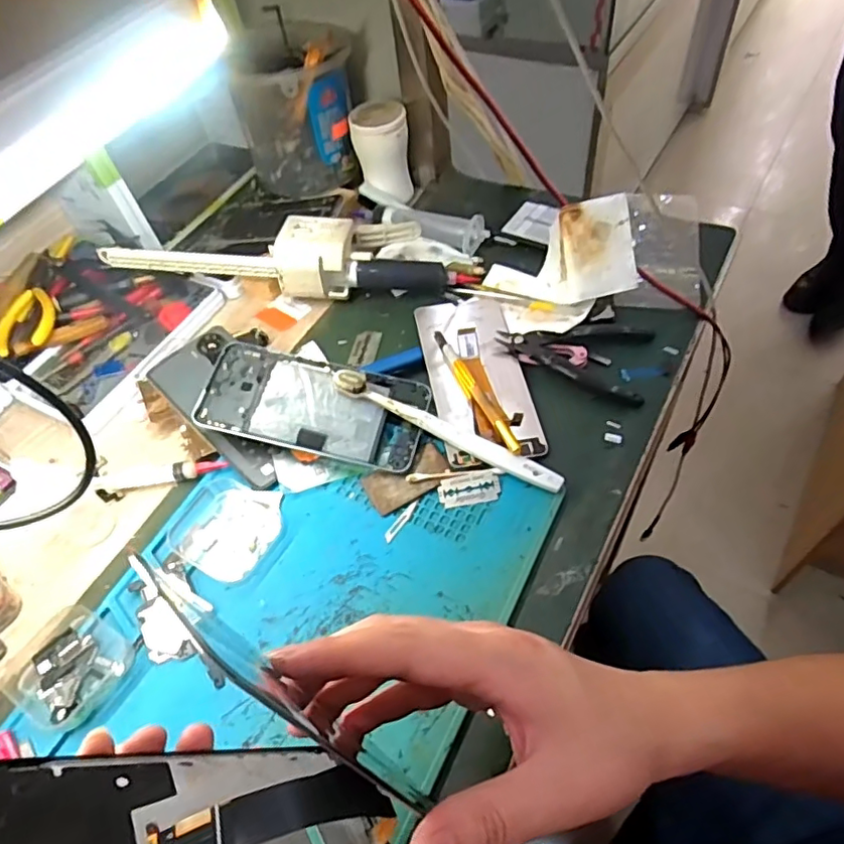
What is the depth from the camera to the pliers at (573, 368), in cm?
45.8
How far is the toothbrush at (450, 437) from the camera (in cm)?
42.0
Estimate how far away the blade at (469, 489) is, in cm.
40.9
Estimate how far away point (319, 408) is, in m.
0.437
